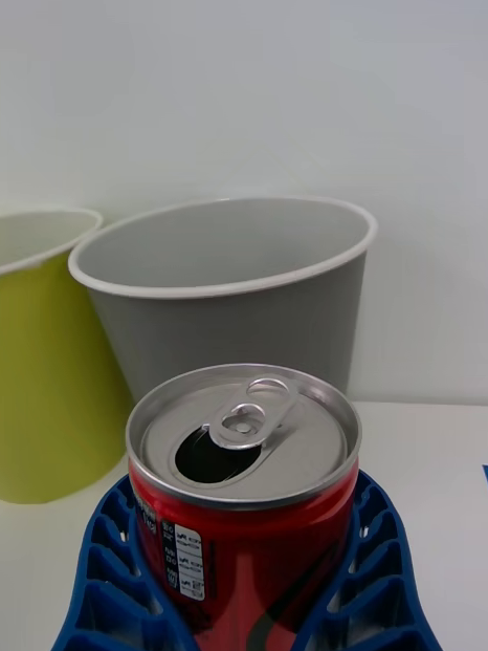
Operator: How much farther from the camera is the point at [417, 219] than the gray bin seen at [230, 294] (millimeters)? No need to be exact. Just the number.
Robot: 153
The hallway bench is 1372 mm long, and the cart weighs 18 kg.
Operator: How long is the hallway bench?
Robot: 1372 mm
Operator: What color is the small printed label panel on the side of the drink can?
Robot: White
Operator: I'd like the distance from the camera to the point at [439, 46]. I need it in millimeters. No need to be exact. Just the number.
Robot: 298
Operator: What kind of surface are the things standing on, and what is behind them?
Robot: They are on a plain white surface with a white wall behind it.
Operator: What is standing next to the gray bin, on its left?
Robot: A yellow-green bin
